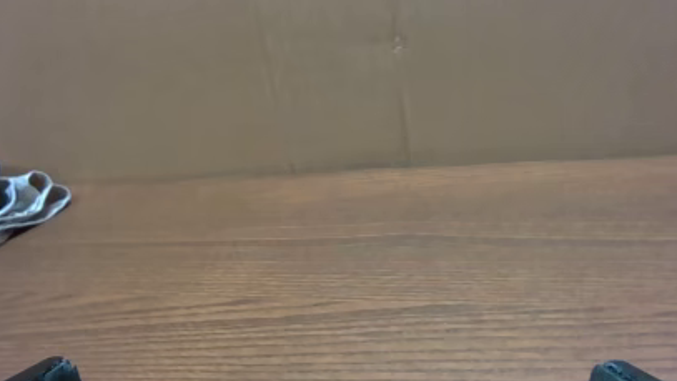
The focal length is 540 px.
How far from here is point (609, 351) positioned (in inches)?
13.27

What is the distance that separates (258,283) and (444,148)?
11.38 inches

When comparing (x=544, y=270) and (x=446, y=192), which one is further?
(x=446, y=192)

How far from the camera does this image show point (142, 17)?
0.639 meters

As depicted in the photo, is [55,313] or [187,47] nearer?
[55,313]

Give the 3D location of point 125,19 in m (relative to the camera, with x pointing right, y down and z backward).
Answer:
(-0.257, -0.206, -0.644)

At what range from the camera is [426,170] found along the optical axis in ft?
2.062

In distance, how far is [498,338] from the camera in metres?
0.364

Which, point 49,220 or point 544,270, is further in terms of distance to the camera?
point 49,220

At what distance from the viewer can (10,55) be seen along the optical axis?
702 mm

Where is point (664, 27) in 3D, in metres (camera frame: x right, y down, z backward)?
(0.321, -0.161, -0.531)

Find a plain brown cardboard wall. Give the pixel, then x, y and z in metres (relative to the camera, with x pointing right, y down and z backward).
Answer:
(473, 29), at (0.142, -0.171, -0.572)

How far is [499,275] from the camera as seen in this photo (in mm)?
428

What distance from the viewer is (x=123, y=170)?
2.451 feet

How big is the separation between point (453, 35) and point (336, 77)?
0.138 metres

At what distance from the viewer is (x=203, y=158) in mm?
711

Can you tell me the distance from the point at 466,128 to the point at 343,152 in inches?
5.89

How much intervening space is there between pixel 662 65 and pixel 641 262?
24.5 centimetres
